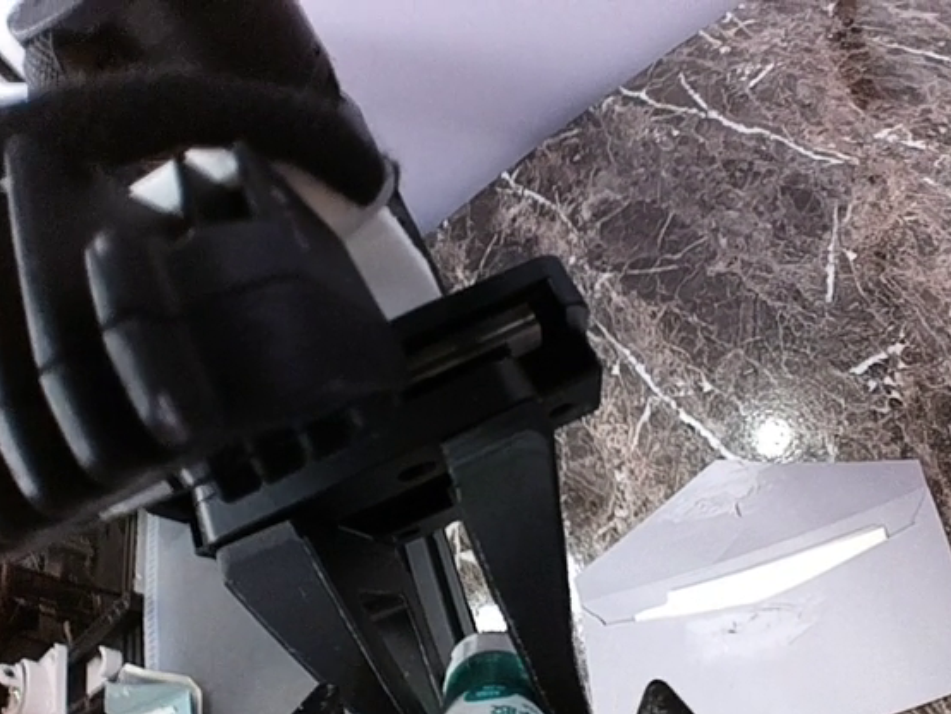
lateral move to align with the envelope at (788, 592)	Right: 160 mm
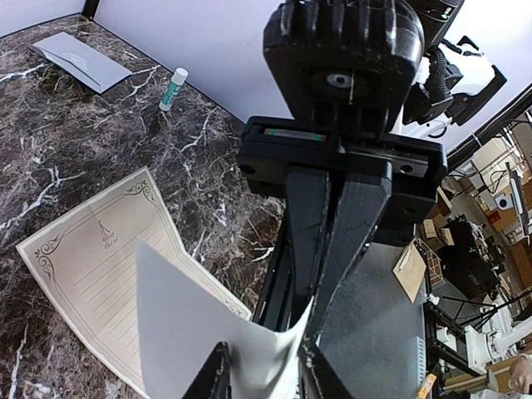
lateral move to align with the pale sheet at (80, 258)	Left: 185 mm
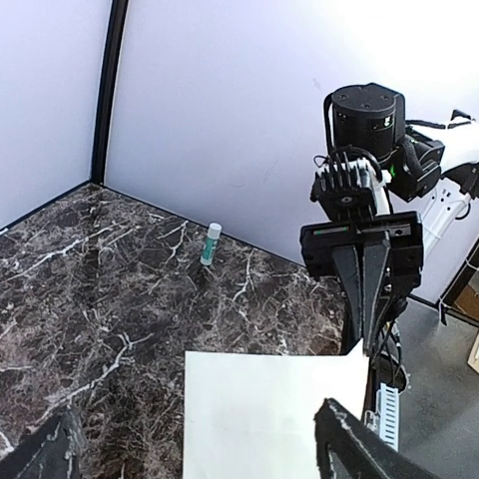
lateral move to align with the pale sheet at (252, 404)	Right: 32 mm
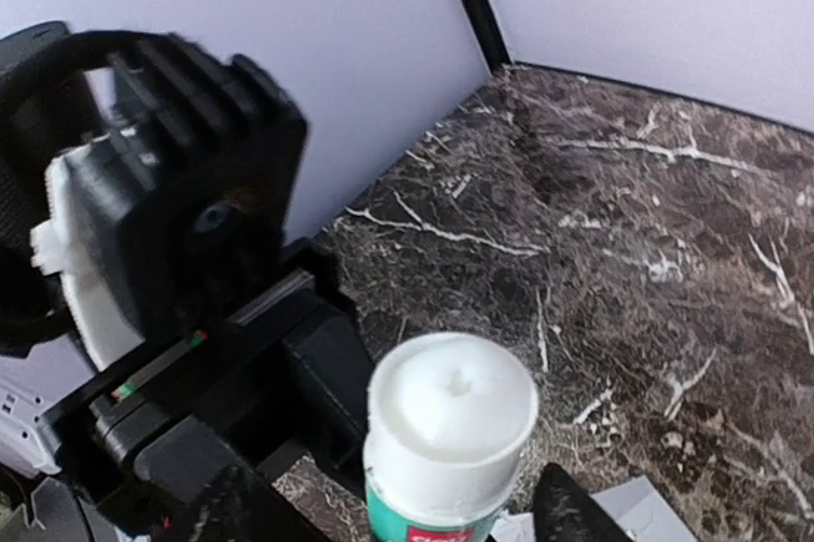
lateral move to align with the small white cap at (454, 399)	Right: 8 mm
